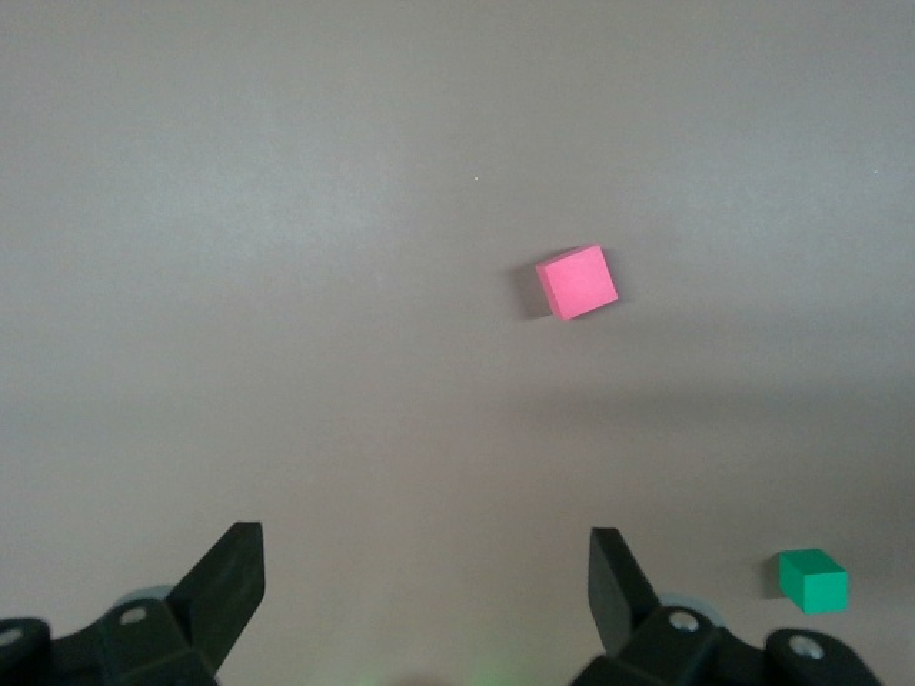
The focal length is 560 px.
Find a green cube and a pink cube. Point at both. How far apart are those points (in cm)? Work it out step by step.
Green cube: at (812, 580), depth ≈ 62.7 cm
Pink cube: at (578, 279), depth ≈ 55.7 cm
Difference across the image ≈ 43.9 cm
Depth difference = 62.7 − 55.7 = 7.0 cm
Straight-line distance = √(difference across the image² + depth difference²) = √(43.9² + 7.0²) = 44.5 cm
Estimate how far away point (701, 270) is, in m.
0.615
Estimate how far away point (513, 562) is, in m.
0.675
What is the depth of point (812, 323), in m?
0.626
